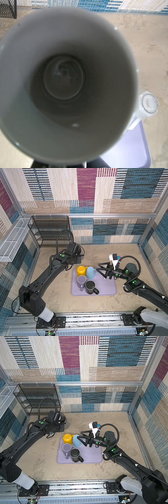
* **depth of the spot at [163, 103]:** 47.3 centimeters.
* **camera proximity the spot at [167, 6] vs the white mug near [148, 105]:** The white mug near [148, 105].
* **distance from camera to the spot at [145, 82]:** 46.2 centimeters.
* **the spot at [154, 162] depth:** 40.4 centimeters.
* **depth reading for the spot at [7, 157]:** 23.3 centimeters.
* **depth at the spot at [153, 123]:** 43.6 centimeters.
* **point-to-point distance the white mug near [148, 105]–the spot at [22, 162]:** 37.7 centimeters.
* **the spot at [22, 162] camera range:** 24.6 centimeters.
